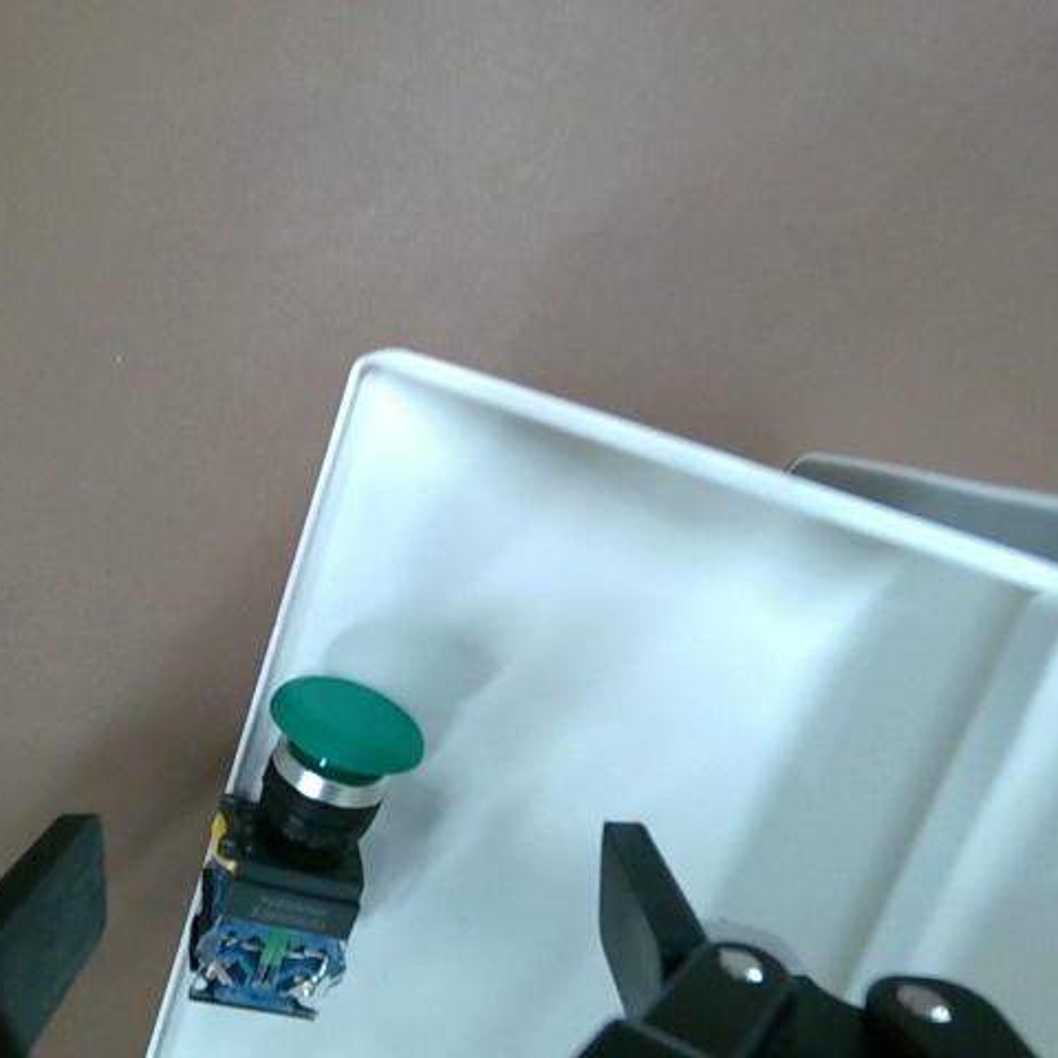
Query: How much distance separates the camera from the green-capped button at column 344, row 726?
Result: 20.4 cm.
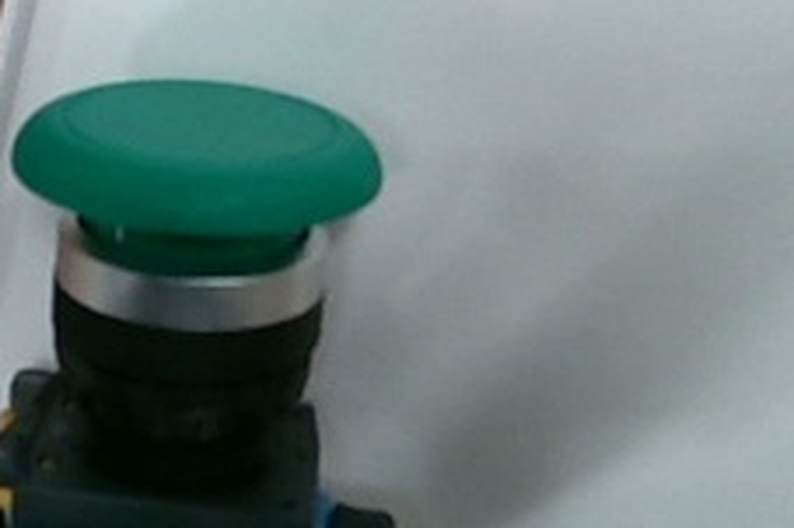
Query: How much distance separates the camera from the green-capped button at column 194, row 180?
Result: 14.2 cm.
